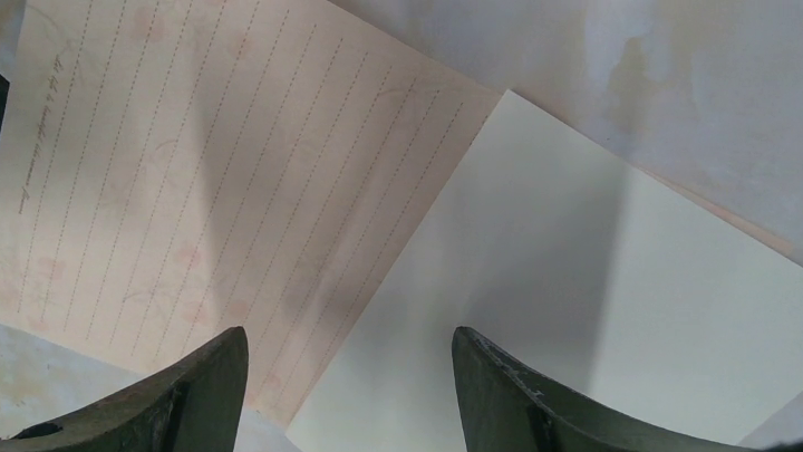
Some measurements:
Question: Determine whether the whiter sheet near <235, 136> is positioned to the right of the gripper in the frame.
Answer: no

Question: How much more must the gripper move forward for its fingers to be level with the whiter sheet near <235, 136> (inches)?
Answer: approx. 2.4 inches

